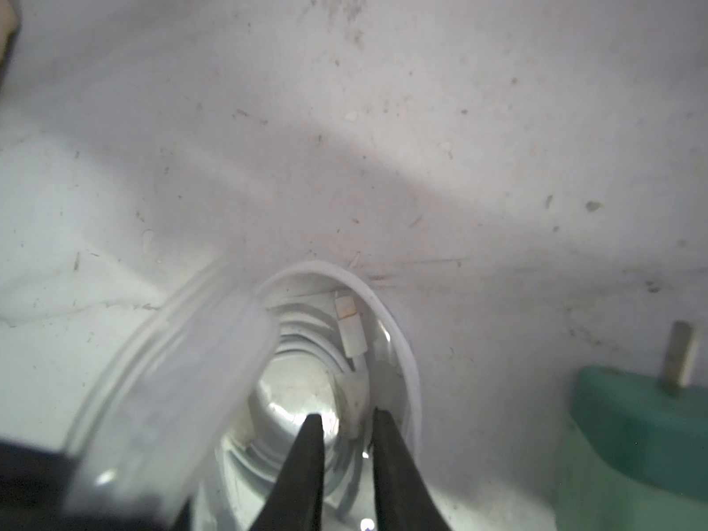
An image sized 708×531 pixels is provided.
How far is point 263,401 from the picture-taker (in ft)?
0.385

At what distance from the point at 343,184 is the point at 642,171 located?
0.083 meters

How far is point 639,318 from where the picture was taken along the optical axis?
0.082 metres

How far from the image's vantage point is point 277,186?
0.112m

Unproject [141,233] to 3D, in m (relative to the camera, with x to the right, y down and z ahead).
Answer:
(-0.098, -0.014, 0.134)

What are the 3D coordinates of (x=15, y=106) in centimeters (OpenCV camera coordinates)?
(-19.3, -8.4, 16.1)

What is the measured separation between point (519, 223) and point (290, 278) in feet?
0.255

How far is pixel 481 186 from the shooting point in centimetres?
9.2

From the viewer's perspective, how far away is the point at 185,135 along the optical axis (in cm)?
12.4

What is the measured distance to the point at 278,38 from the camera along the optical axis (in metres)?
0.109

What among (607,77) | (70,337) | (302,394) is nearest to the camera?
(607,77)

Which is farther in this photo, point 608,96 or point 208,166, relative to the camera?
point 208,166

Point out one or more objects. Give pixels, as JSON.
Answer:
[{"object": "coiled white cable", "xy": [351, 335]}]

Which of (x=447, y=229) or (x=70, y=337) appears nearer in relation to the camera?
(x=447, y=229)

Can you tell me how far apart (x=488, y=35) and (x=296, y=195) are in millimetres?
76

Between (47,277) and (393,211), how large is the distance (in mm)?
191

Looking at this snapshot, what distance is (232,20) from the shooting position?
0.115 meters

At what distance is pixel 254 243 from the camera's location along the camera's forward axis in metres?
0.116
